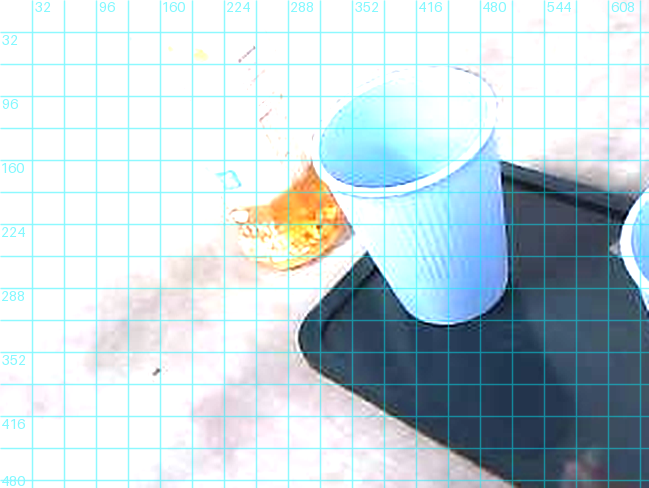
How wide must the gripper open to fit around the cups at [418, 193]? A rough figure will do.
About 75 millimeters, judging by the image.
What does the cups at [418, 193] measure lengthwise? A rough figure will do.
Roughly 121 millimeters at its longest.
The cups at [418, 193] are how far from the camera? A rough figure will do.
Somewhere near 420 millimeters.
